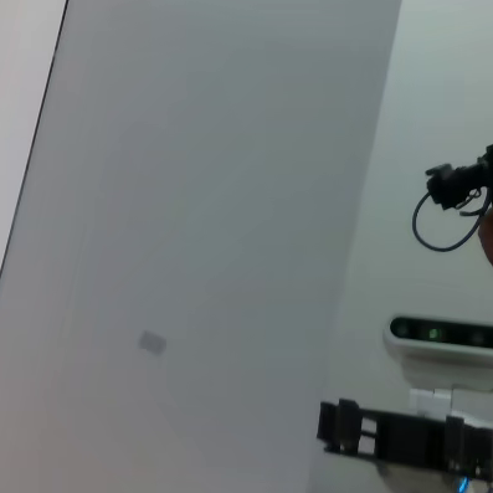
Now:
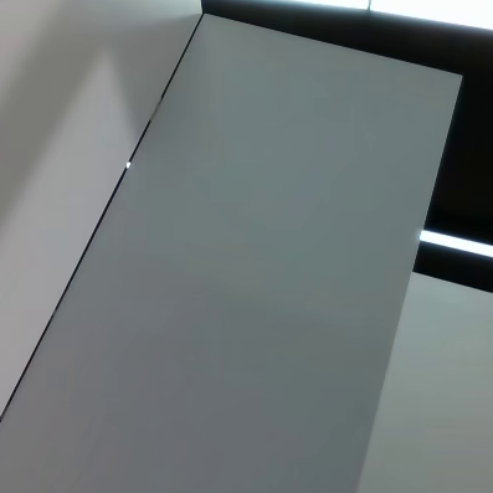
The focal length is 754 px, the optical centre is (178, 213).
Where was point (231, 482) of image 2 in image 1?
[246, 208]
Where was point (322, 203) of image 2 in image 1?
out of view
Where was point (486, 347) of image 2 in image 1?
[473, 4]
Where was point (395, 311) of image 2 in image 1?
[390, 16]
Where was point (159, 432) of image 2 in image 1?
[173, 174]
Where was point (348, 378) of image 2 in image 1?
[347, 93]
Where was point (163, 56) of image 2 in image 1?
out of view
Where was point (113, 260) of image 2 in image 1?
[95, 9]
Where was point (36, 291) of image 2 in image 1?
[25, 59]
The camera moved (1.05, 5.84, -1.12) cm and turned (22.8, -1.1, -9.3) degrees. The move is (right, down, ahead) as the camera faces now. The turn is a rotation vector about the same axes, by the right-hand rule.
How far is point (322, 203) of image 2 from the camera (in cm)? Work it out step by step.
Match in image 1: out of view, so can't triangulate
Depth ≈ 101.2 cm
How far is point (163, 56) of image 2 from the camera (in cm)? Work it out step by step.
Match in image 1: out of view, so can't triangulate
Depth ≈ 107.6 cm
